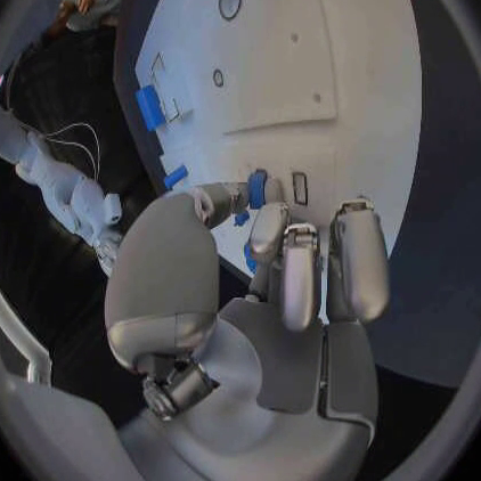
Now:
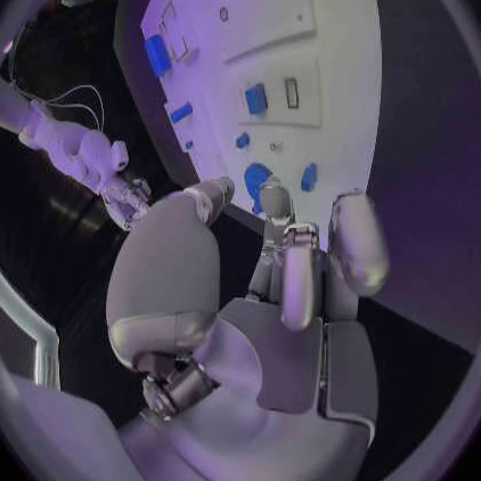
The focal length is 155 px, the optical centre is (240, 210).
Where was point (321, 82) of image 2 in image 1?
[337, 179]
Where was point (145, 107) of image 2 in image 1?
[143, 152]
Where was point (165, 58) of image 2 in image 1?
[159, 113]
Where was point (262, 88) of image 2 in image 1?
[265, 174]
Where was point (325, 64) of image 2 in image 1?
[344, 158]
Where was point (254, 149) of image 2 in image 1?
[255, 228]
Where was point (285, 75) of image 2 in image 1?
[293, 166]
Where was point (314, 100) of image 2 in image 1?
[326, 200]
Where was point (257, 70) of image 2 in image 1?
[259, 152]
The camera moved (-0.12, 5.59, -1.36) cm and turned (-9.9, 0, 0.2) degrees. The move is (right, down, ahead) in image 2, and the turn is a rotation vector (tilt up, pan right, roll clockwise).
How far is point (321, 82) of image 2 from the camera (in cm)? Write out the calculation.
Same point in image 1: (337, 179)
Lens distortion: too large to triangulate
Depth by eye: about 10.8 cm
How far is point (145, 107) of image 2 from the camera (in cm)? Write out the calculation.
Same point in image 1: (143, 152)
Lens distortion: too large to triangulate
Depth by eye: about 44.0 cm
